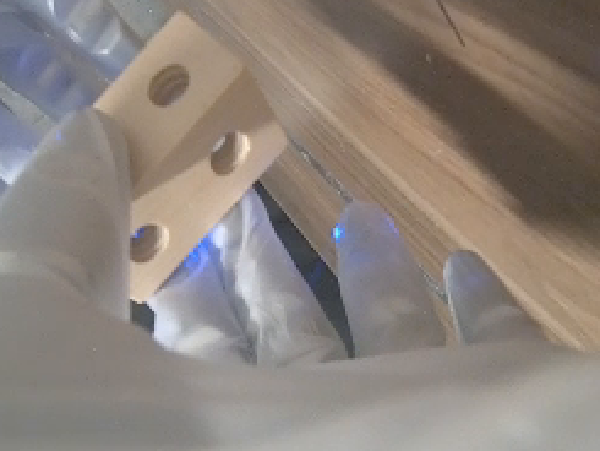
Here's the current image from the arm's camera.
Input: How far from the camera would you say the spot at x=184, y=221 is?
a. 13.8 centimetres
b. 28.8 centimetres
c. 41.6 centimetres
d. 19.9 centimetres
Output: a. 13.8 centimetres
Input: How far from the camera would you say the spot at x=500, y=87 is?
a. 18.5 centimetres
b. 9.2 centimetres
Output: a. 18.5 centimetres
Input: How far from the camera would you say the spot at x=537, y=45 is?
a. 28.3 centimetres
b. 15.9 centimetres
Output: b. 15.9 centimetres
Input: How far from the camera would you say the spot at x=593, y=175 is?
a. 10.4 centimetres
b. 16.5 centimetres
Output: b. 16.5 centimetres
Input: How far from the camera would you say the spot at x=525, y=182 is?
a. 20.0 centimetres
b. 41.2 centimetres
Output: a. 20.0 centimetres
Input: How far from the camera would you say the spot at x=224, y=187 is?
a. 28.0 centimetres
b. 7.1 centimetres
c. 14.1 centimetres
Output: c. 14.1 centimetres
